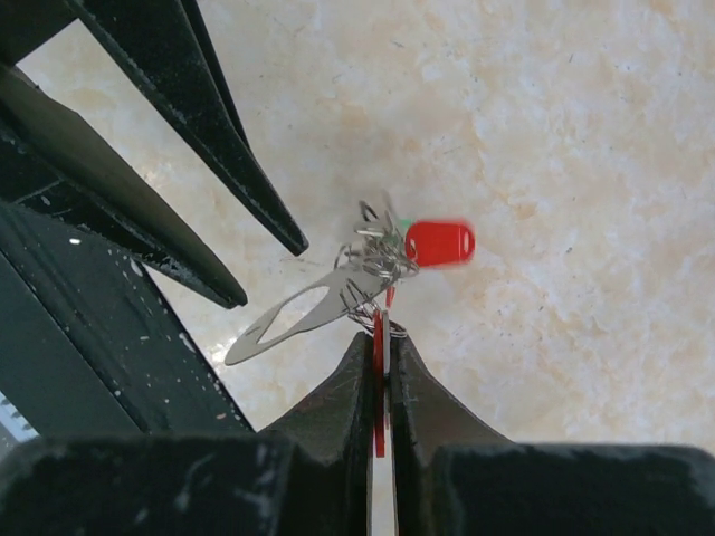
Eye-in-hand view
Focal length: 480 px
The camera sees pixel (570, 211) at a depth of 40 cm.
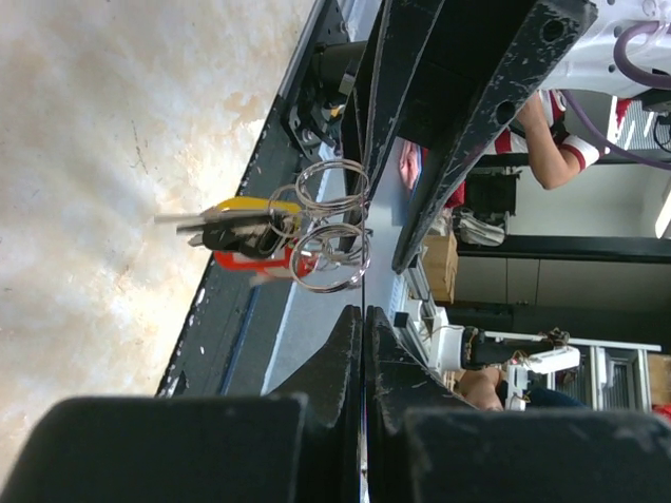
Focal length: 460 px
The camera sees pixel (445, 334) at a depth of 106 cm.
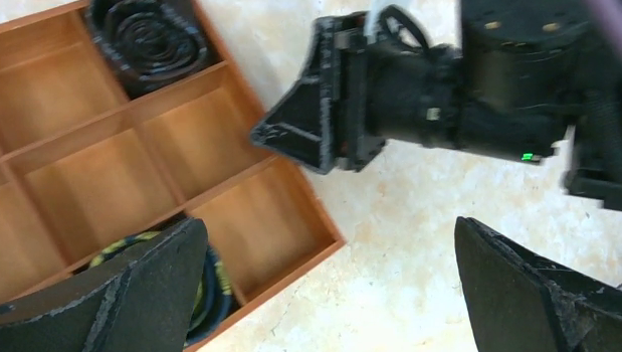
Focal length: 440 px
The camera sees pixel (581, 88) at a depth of 19 cm.
